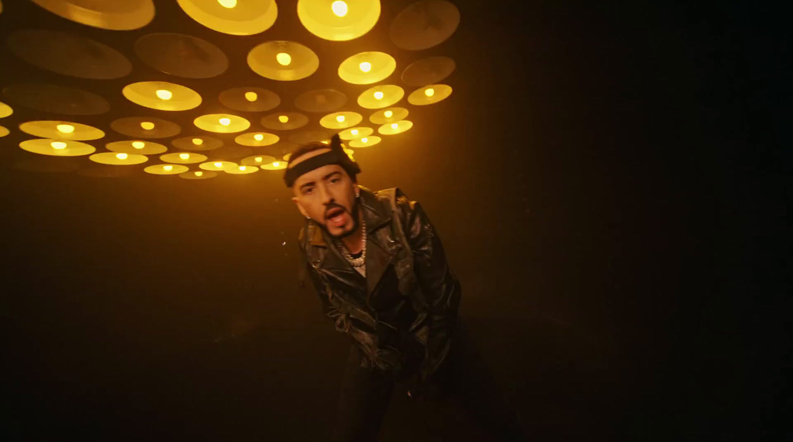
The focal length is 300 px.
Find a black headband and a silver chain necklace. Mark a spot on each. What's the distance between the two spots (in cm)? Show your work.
Black headband: pixel (320, 162), depth ≈ 76.3 cm
Silver chain necklace: pixel (360, 259), depth ≈ 81.0 cm
Gap across the image ≈ 26.7 cm
Depth gap = 81.0 - 76.3 = 4.7 cm
Distance = sqrt(gap across the image^2 + depth gap^2) = sqrt(26.7^2 + 4.7^2) = 27.1 cm
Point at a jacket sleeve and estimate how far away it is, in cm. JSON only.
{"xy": [432, 284], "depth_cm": 77.6}
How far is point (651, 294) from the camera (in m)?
1.04
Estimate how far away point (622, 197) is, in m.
1.08
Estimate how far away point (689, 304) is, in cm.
97.4
